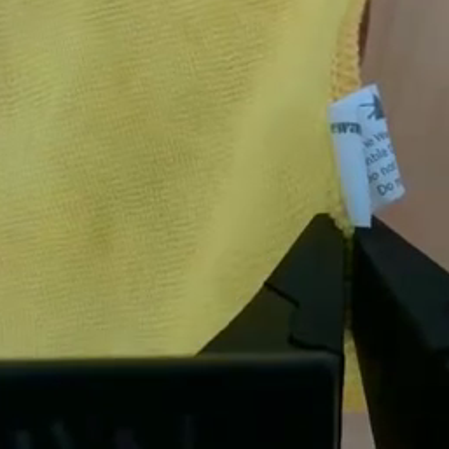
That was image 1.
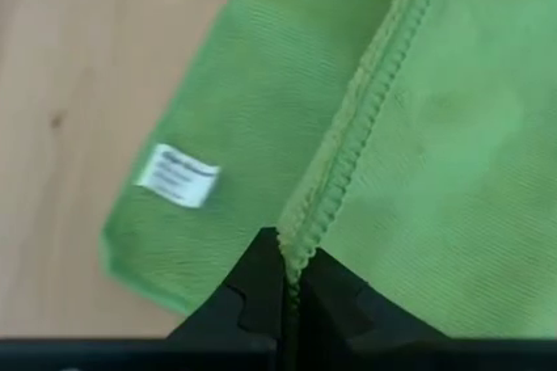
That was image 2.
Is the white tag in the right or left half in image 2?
Left

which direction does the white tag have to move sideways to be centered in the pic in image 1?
Left

